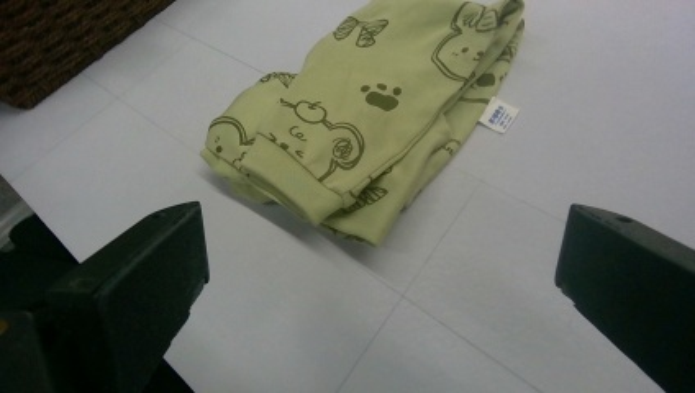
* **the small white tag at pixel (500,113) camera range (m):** 0.25
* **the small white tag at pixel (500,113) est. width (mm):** 19
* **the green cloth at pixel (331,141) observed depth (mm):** 222
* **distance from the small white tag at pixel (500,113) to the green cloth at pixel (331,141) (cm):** 13
